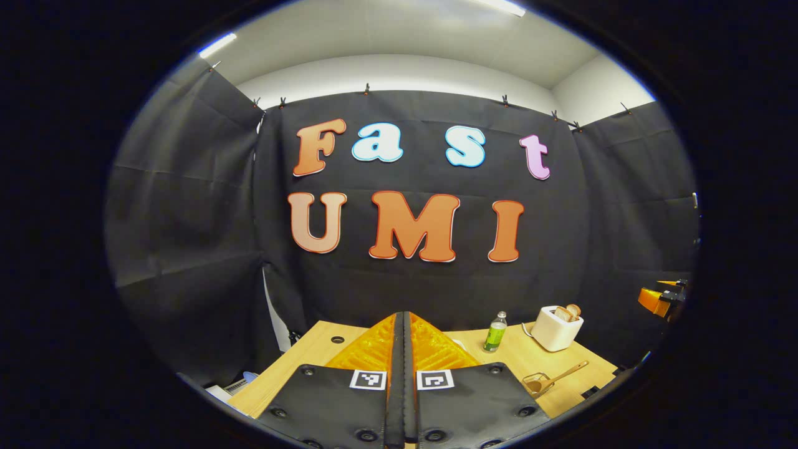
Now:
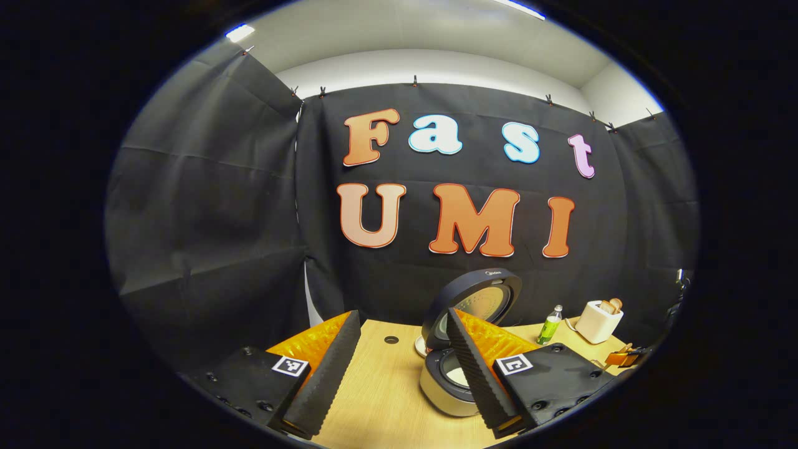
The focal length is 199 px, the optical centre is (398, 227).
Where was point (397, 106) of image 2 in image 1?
[346, 115]
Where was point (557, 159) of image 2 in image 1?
[505, 161]
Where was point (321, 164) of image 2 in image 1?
[276, 173]
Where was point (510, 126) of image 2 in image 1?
[454, 131]
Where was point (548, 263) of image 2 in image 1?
[495, 268]
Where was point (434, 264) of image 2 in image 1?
[376, 269]
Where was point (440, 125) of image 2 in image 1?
[383, 133]
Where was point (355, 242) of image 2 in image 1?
[304, 247]
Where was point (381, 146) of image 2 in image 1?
[326, 156]
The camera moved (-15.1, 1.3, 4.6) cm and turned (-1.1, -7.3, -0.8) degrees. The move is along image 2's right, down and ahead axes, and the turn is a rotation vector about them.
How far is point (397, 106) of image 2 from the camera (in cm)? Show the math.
Same point in image 1: (346, 115)
Lens distortion: too large to triangulate
Depth ≈ 83.6 cm
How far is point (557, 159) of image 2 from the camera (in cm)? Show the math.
Same point in image 1: (505, 161)
Lens distortion: too large to triangulate
Depth ≈ 68.3 cm
